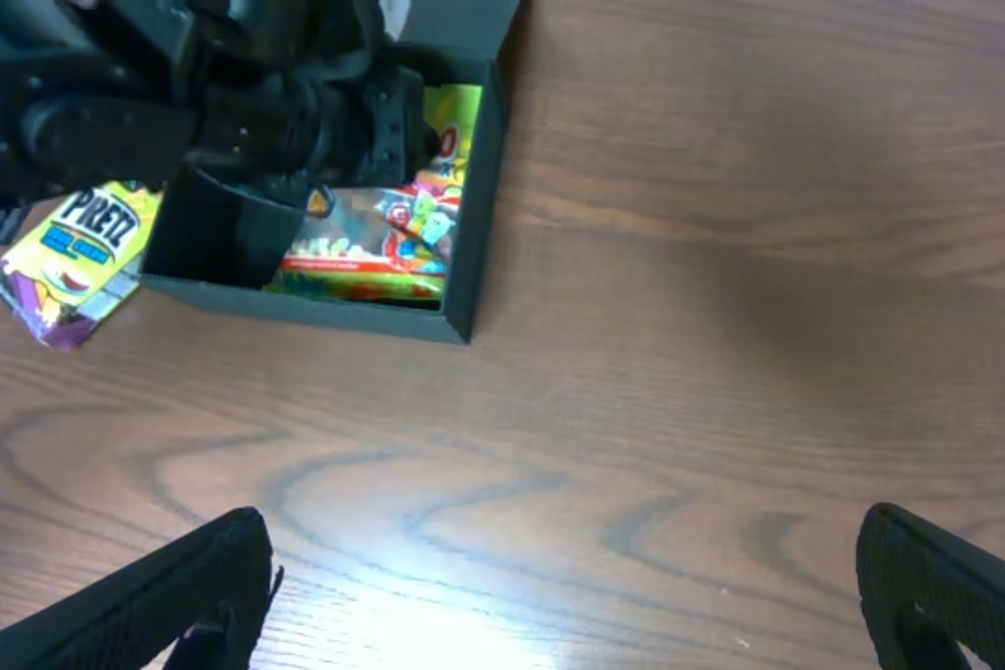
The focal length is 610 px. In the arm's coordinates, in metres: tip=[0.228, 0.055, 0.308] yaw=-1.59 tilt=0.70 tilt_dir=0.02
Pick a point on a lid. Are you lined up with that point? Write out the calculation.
Lid: at (479, 36)
Where the gripper would land, going straight down: (572, 515)
Gap right in the image ~ -0.062 m
Gap up in the image ~ 0.312 m
Image right, in the arm's axes = (cos(yaw), sin(yaw)) = (cos(-1.59), sin(-1.59)) = (-0.019, -1.000)
Image up, in the arm's axes = (-sin(yaw), cos(yaw)) = (1.000, -0.019)
Move = gap right * image right + gap up * image up = -0.062 * (-0.019, -1.000) + 0.312 * (1.000, -0.019) = (0.313, 0.056) m
New position = tip + move = (0.228, 0.055) + (0.313, 0.056) = (0.541, 0.111) m
Distance to move = sqrt(0.313**2 + 0.056**2) = 0.318 m
Lined up (within 0.02 m)? 0.318 >= 0.02, so no
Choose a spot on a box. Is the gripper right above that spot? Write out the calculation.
Box: at (222, 239)
Where the gripper would land, going straight down: (572, 515)
Gap right in the image ~ -0.260 m
Gap up in the image ~ 0.194 m
Image right, in the arm's axes = (cos(yaw), sin(yaw)) = (cos(-1.59), sin(-1.59)) = (-0.019, -1.000)
Image up, in the arm's axes = (-sin(yaw), cos(yaw)) = (1.000, -0.019)
Move = gap right * image right + gap up * image up = -0.260 * (-0.019, -1.000) + 0.194 * (1.000, -0.019) = (0.199, 0.256) m
New position = tip + move = (0.228, 0.055) + (0.199, 0.256) = (0.427, 0.311) m
Distance to move = sqrt(0.199**2 + 0.256**2) = 0.324 m
Lined up (within 0.02 m)? 0.324 >= 0.02, so no
